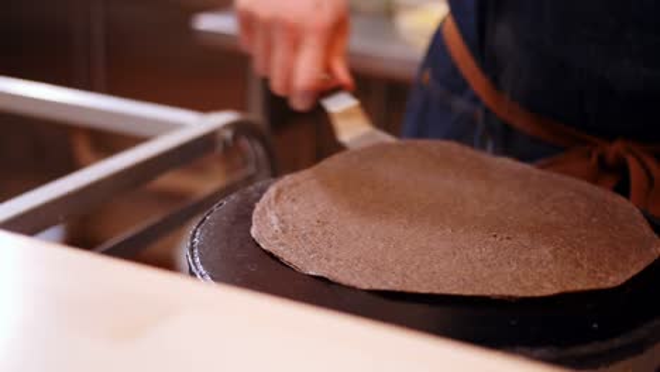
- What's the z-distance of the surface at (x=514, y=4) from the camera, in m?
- Roughly 1.579 meters.
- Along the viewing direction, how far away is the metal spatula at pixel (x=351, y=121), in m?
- Roughly 1.515 meters.
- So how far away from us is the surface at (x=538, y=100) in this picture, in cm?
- Roughly 156.1 centimeters.
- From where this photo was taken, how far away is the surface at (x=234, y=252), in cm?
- Roughly 120.2 centimeters.
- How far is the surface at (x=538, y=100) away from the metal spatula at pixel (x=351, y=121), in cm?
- Roughly 23.4 centimeters.
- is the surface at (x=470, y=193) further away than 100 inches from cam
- No.
